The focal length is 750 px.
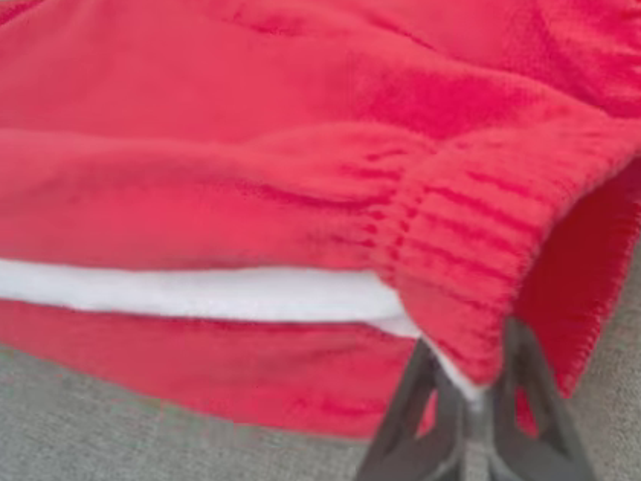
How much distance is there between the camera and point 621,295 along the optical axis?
152 mm

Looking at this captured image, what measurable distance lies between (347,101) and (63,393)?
10.5 cm

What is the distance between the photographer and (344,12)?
0.695ft

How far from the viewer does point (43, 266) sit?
0.531 feet

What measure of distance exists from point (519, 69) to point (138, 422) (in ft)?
0.415

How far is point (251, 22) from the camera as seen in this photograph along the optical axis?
0.230 metres

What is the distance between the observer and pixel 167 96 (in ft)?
0.771

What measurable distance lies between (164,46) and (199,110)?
0.111ft

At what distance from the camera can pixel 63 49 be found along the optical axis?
268 mm

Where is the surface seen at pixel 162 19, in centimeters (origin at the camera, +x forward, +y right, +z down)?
(25.3, -4.8, -6.9)

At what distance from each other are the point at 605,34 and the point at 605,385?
0.250 ft

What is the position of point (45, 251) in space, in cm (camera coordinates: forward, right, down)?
(15.8, -5.1, 0.2)

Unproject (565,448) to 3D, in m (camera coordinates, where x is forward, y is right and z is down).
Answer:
(0.073, 0.025, 0.021)

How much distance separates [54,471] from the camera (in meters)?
0.204

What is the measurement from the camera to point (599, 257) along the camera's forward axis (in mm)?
141

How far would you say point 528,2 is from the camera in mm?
171
